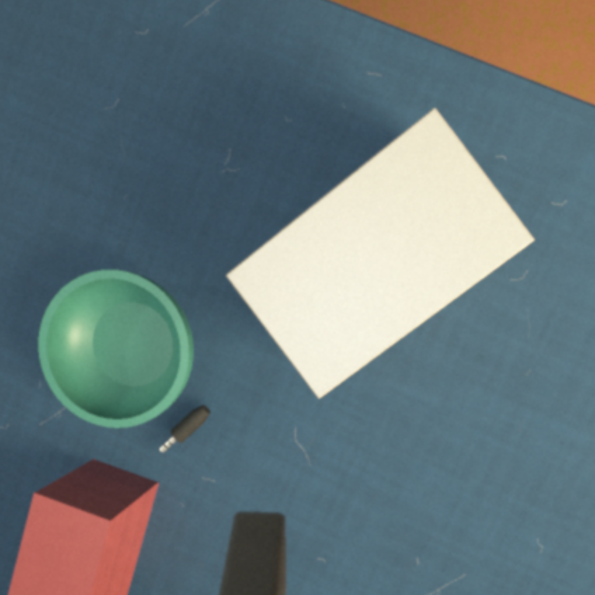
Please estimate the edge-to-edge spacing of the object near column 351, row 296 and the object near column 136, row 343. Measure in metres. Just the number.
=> 0.051
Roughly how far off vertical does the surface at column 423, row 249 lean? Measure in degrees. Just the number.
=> 90
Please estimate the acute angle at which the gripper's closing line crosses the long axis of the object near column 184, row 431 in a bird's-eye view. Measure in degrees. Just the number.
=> 45
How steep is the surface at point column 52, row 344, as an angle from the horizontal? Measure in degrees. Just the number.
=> 80
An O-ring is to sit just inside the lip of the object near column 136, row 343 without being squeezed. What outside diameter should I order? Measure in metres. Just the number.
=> 0.080
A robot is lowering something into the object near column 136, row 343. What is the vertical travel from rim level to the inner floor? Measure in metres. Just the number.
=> 0.025
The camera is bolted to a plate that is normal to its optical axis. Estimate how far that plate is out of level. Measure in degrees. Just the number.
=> 11
